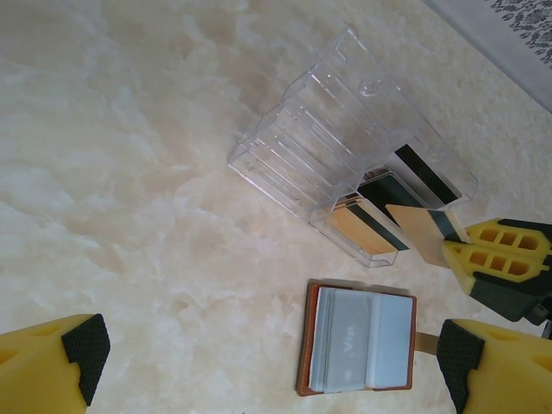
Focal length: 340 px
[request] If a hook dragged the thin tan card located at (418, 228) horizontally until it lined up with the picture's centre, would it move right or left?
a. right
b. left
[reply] b.
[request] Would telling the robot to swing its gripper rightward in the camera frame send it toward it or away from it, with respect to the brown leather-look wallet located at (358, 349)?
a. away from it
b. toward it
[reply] b.
